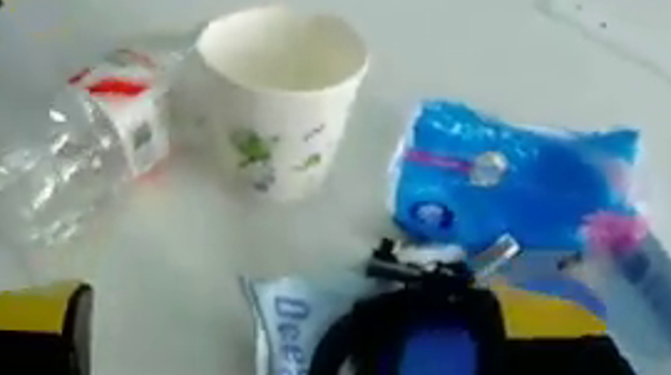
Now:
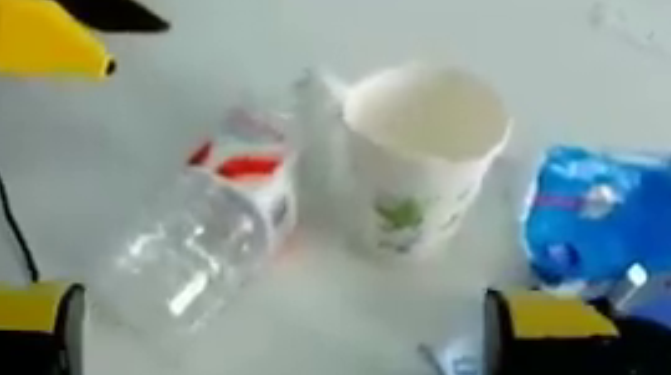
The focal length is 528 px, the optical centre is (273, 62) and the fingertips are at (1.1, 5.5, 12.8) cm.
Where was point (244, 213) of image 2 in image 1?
[104, 131]
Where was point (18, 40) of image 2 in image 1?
out of view
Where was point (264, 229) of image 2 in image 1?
[122, 149]
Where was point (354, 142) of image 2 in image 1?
[206, 73]
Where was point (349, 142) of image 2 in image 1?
[204, 73]
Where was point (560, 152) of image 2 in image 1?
[439, 108]
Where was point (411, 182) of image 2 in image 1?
[253, 115]
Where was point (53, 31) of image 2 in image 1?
out of view
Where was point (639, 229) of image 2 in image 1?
[530, 201]
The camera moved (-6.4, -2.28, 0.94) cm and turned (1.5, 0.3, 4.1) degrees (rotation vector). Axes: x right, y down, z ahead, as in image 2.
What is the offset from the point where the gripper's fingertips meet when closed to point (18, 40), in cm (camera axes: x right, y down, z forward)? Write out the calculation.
Match in image 1: out of view, so can't triangulate
Depth by eye ≈ 16.0 cm
Right of the camera ≈ -8.4 cm
Down from the camera ≈ -0.7 cm
From the fingertips = (right, down, depth) - fingertips = (-8.4, -0.7, 16.0) - (1.1, 5.5, 12.8) = (-9.5, -6.2, 3.2) cm
Between the fingers? no
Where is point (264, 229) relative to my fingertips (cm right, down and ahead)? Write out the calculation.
Match in image 1: (122, 149)
Lens distortion: small
Corrected for the turn = (122, 149) rotated by (-1.5, -0.3, -4.1) degrees = (125, 174)
Parallax in x = 125 - 264 = -139 px
Pixels from centre = 125 - 273 = -148 px
Depth = (focal length · move right - pixels from centre · move ahead) / parallax = (528 · (-6.4) - (-148) · 0.94) / (-139) = (-3379.2 - (-139.12)) / (-139) = -3240.08 / (-139) = 23.3 cm
Right of the camera ≈ -0.4 cm
Down from the camera ≈ 7.7 cm
From the fingertips = (right, down, depth) - fingertips = (-0.4, 7.7, 23.3) - (1.1, 5.5, 12.8) = (-1.5, 2.2, 10.5) cm
Between the fingers? no
